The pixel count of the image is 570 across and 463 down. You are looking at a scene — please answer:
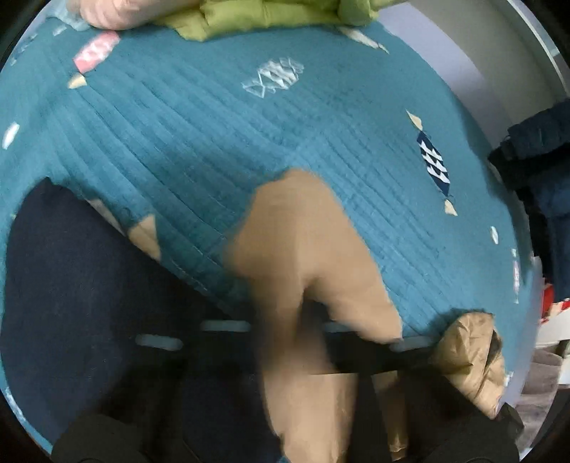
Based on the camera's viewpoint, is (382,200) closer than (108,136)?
No

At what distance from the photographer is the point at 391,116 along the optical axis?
0.829ft

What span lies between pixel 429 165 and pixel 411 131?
58 mm

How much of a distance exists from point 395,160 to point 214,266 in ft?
0.753

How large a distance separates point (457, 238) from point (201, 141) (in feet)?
1.127

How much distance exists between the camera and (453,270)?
23.1 centimetres

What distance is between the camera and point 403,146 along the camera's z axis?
24.4 cm

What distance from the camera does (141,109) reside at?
5.87 inches

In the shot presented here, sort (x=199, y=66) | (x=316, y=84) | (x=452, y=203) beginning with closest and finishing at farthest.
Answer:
(x=199, y=66)
(x=316, y=84)
(x=452, y=203)

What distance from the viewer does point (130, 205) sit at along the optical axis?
13.6 cm

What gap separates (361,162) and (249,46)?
8.18 inches

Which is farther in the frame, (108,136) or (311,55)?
(311,55)

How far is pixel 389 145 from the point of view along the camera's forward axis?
0.769ft

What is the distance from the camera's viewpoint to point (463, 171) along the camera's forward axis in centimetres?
30.2

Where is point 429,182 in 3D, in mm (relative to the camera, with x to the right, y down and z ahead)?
(197, -65, 248)

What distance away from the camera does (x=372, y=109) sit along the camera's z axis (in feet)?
0.794

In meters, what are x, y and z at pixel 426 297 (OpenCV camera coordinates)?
(0.161, 0.077, 0.205)

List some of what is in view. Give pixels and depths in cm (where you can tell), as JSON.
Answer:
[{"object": "teal quilted bed", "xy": [221, 142], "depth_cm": 16.8}, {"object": "dark navy garment", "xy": [78, 303]}]
